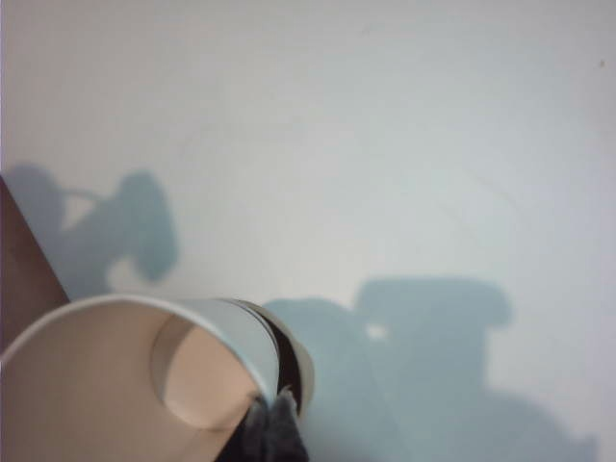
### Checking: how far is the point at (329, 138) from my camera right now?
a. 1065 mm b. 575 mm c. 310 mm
c.

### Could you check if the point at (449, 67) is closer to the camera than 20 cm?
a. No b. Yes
a.

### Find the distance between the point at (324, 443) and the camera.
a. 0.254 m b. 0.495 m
a.

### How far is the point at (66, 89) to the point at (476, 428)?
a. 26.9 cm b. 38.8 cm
b.

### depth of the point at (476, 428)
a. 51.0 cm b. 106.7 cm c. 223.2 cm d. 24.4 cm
d.

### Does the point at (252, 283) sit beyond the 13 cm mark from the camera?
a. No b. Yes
b.

